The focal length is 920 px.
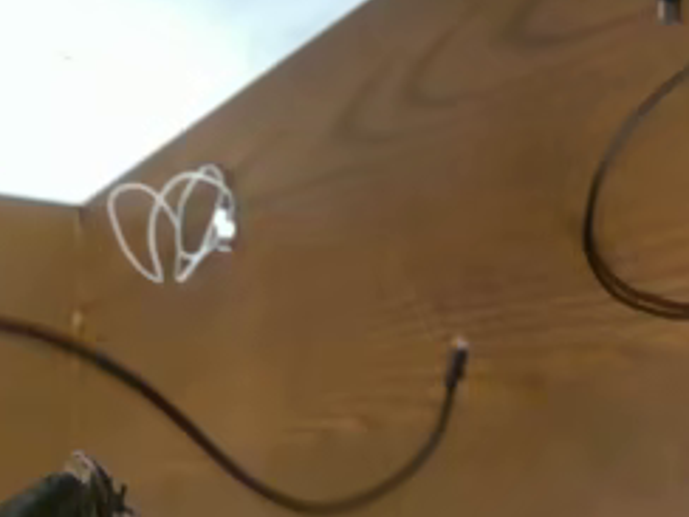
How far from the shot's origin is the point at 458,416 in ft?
2.127

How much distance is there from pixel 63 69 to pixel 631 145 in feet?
1.774

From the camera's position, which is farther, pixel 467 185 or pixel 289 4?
pixel 289 4

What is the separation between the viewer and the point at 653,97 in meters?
0.545

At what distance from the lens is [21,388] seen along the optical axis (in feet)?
3.592

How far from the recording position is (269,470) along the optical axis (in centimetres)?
81.9

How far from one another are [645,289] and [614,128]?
0.347 feet

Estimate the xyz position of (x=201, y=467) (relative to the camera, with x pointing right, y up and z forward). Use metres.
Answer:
(-0.132, -0.198, 0.906)

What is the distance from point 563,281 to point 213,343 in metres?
0.424

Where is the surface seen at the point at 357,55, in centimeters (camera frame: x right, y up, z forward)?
(1.3, 17.4, 78.0)

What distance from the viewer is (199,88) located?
3.003ft

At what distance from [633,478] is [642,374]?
0.062 metres

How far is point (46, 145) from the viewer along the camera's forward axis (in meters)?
1.014

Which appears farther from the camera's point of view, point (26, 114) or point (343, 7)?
point (26, 114)

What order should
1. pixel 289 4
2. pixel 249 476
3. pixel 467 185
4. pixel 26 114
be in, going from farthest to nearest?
pixel 26 114 → pixel 249 476 → pixel 289 4 → pixel 467 185

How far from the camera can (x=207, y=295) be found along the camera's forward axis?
930 mm

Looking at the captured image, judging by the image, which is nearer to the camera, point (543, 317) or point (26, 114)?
point (543, 317)

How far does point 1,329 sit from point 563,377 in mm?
735

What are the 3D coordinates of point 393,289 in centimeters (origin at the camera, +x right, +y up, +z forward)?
(4.1, -2.3, 71.5)

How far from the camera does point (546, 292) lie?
1.961 feet

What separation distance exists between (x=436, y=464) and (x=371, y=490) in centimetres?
7.5

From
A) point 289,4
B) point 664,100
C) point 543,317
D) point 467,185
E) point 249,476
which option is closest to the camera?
point 664,100

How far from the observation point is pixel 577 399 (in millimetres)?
570
